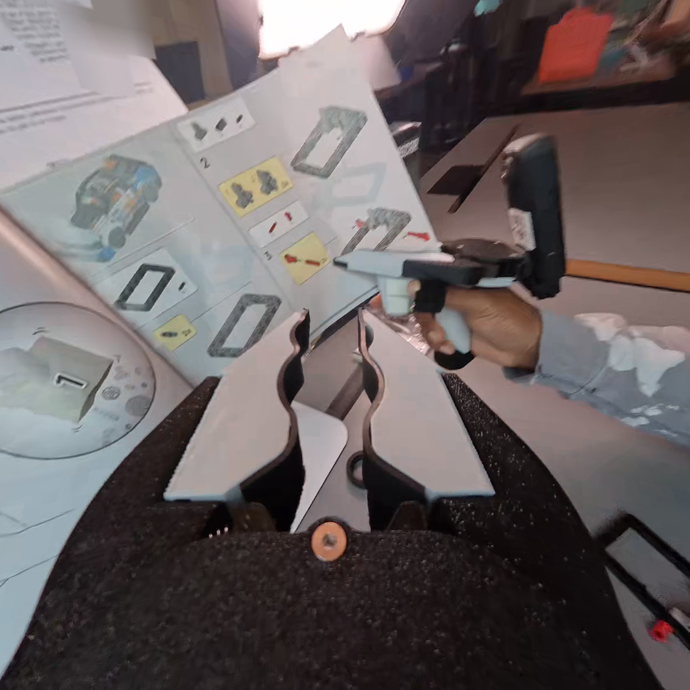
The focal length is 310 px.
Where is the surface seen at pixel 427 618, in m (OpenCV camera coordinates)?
(0.011, 0.039, 0.043)

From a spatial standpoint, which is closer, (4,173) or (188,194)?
(4,173)

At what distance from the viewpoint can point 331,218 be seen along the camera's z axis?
0.890 feet

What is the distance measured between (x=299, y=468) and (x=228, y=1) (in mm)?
450

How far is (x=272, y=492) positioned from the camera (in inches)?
2.70

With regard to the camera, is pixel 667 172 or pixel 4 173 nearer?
pixel 4 173

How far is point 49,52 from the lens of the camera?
199 millimetres

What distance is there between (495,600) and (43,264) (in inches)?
9.54

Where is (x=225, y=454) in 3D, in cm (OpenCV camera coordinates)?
(-2.8, 2.5, 7.0)

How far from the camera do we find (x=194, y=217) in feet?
0.777

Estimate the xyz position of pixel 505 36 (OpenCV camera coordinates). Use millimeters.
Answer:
(1811, -3508, 3516)

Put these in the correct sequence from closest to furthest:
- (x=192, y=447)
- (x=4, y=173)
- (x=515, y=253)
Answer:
(x=192, y=447) → (x=4, y=173) → (x=515, y=253)

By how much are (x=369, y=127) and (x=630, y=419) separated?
350 mm

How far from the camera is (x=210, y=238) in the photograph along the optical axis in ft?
0.800

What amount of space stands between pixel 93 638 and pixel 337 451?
362mm

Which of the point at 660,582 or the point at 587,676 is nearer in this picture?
the point at 587,676

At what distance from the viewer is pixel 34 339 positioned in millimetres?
166

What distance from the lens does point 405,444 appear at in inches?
2.91

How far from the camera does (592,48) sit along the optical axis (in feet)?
6.058

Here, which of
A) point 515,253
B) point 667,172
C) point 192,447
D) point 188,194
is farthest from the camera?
point 667,172

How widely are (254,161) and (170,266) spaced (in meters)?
0.107

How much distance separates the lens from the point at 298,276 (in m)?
0.276

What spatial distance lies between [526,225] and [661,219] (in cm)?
60.2
